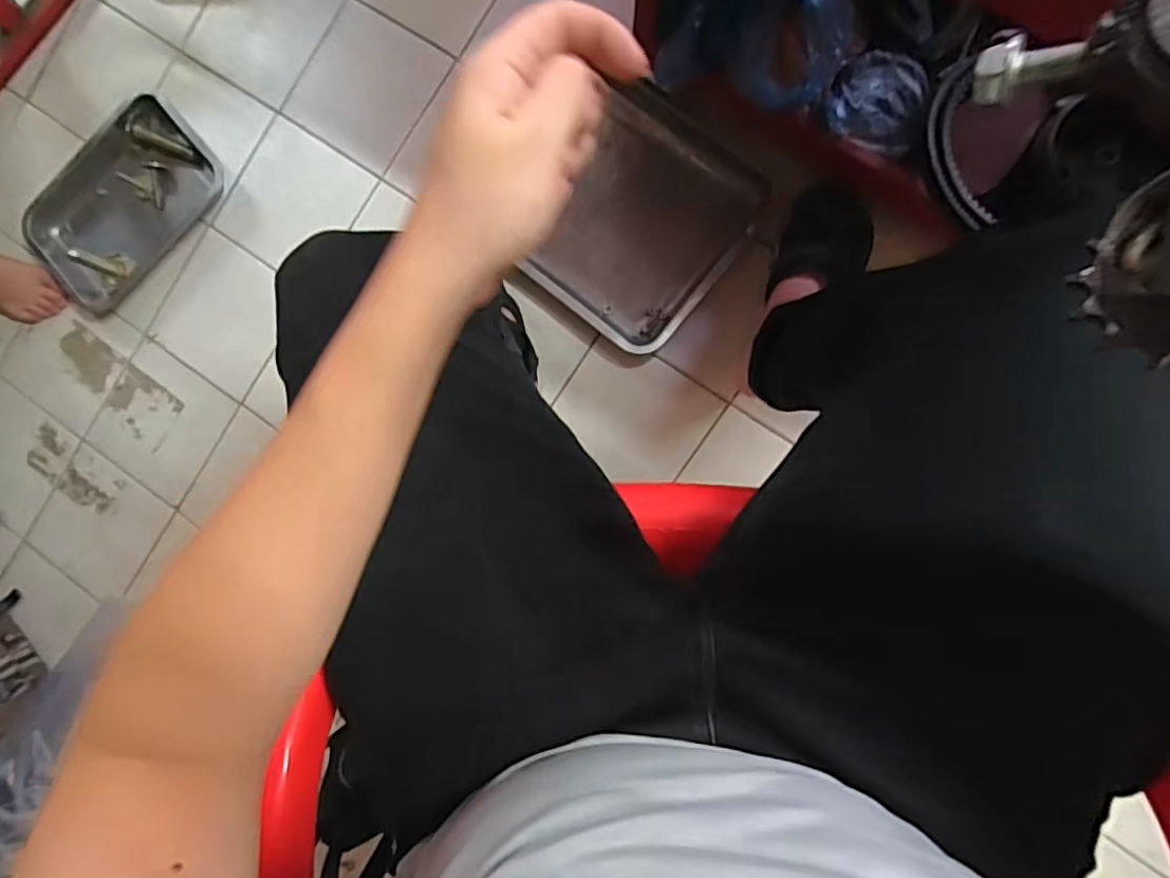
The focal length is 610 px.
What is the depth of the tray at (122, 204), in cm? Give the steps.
Endpoints: (193, 130), (52, 278)
Real size ~ 30.7 cm
Apparent size = sqrt((193 - 52)**2 + (278 - 130)**2) = 204 px
Depth = focal length * real size / apparent size = 610 * 30.7 / 204 = 91.8 cm
